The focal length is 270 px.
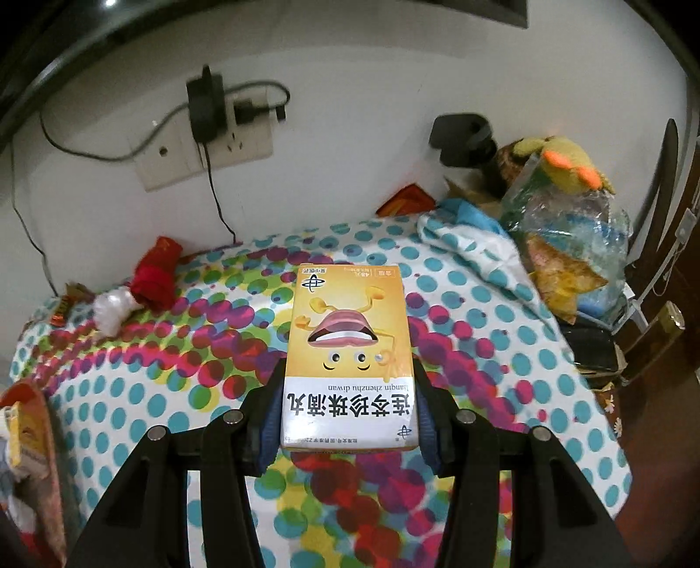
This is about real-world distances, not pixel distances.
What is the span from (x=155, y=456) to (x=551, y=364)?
30.6cm

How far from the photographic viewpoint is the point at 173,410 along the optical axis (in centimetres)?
19.3

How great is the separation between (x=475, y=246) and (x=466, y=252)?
0.01 metres

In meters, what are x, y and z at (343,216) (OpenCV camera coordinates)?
(-0.008, -0.116, 0.374)

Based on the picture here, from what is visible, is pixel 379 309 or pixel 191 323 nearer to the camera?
pixel 379 309

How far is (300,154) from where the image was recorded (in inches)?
11.49

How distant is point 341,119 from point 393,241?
6.73 inches

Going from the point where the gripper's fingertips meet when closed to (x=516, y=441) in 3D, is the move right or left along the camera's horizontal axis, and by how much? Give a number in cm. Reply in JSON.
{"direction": "right", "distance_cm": 5.1}

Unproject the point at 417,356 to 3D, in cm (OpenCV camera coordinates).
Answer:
(6.1, 5.3, 23.0)

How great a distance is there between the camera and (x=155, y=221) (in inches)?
11.18

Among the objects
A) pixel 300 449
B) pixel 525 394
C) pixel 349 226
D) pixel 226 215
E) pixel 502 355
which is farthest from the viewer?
pixel 349 226

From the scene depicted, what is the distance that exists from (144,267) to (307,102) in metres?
0.27

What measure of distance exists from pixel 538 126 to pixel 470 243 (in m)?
0.31

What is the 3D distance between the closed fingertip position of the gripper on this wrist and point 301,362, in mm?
35

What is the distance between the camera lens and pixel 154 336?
24.6 cm

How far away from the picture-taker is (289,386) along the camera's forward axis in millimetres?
97

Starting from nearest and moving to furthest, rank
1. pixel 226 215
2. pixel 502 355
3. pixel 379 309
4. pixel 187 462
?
1. pixel 187 462
2. pixel 379 309
3. pixel 502 355
4. pixel 226 215

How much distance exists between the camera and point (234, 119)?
0.753 feet

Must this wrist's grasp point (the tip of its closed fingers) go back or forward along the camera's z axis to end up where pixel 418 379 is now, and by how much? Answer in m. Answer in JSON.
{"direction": "back", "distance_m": 0.029}

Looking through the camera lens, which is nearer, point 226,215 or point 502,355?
point 502,355

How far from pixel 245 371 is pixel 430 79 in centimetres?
39.8

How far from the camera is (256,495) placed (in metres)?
0.15

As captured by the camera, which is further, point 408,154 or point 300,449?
point 408,154

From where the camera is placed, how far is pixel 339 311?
11.7 cm

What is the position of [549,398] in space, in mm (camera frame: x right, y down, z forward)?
(187, 94, 187)

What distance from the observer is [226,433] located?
66 millimetres

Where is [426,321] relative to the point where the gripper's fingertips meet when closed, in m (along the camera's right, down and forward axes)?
(0.075, -0.013, 0.127)
